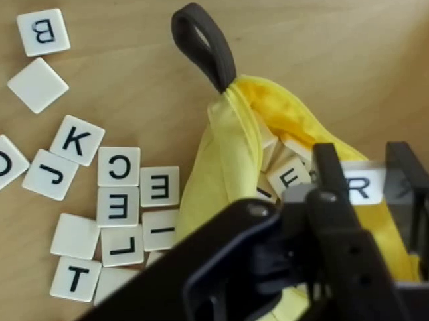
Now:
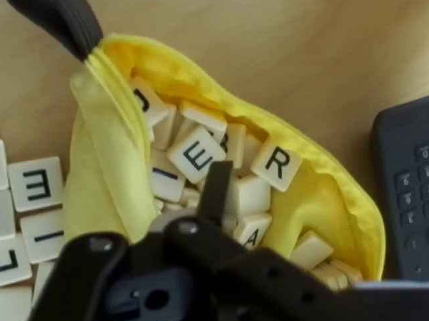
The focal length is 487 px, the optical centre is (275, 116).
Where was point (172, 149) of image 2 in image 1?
[271, 172]
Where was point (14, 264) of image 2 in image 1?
[132, 249]
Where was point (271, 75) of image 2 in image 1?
[354, 123]
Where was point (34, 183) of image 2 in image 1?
[158, 185]
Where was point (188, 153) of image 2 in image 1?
[283, 177]
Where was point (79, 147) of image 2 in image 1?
[206, 159]
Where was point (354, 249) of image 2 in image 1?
hidden
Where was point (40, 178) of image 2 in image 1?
[163, 182]
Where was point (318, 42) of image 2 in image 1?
[396, 99]
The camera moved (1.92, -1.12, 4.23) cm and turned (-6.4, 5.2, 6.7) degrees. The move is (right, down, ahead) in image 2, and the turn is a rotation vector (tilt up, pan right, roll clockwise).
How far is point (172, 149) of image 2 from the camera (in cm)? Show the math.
In image 1: (271, 172)
Lens distortion: small
With the camera's turn undone = (271, 172) rotated by (6.4, -5.2, -6.7) degrees = (230, 120)
Disparity in x = 230 - 172 = 58 px
Pixels from centre = 230 - 275 = -45 px
Depth = (focal length × move right - pixels from centre × move ahead) / disparity = (487 × 1.92 - (-45) × 4.23) / 58 = (935.04 - (-190.35)) / 58 = 1125.39 / 58 = 19.4 cm
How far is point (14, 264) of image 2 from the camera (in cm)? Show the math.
In image 1: (132, 249)
Lens distortion: small
With the camera's turn undone = (132, 249) rotated by (6.4, -5.2, -6.7) degrees = (101, 213)
Disparity in x = 101 - 14 = 87 px
Pixels from centre = 101 - 275 = -174 px
Depth = (focal length × move right - pixels from centre × move ahead) / disparity = (487 × 1.92 - (-174) × 4.23) / 87 = (935.04 - (-736.02)) / 87 = 1671.06 / 87 = 19.2 cm
